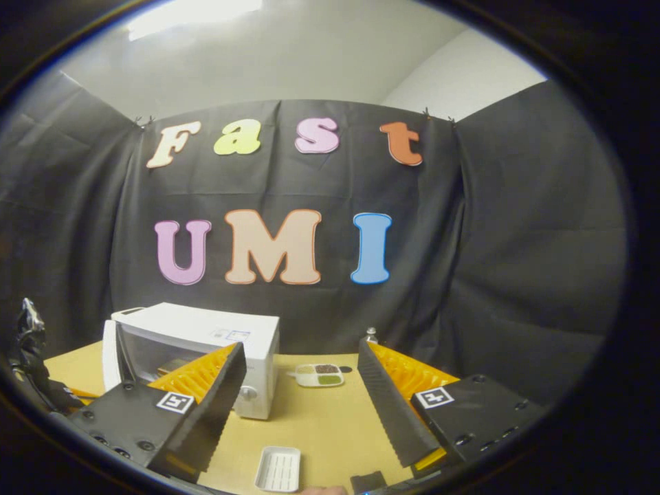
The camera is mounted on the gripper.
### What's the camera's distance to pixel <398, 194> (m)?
Approx. 0.882 m

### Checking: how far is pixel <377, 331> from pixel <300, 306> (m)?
Approx. 0.349 m

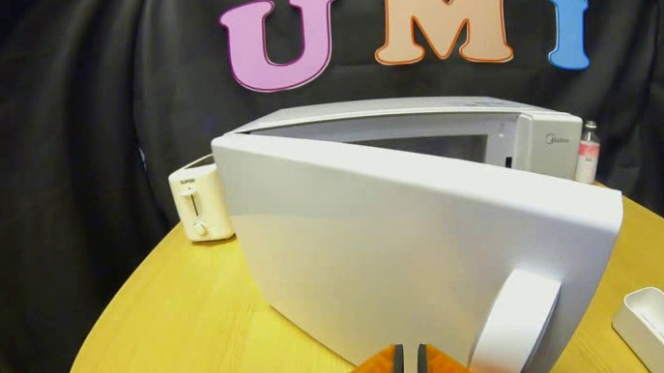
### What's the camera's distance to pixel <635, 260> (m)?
Approx. 0.291 m

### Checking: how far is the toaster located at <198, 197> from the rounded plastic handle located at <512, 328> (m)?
Approx. 0.555 m

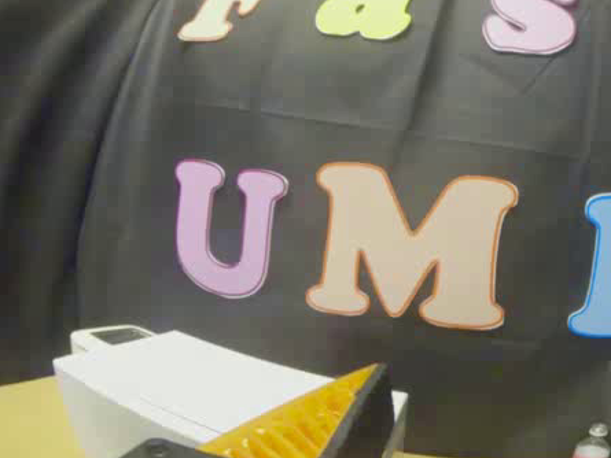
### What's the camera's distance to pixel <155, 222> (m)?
Approx. 0.916 m

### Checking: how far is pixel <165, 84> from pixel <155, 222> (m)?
Approx. 0.349 m

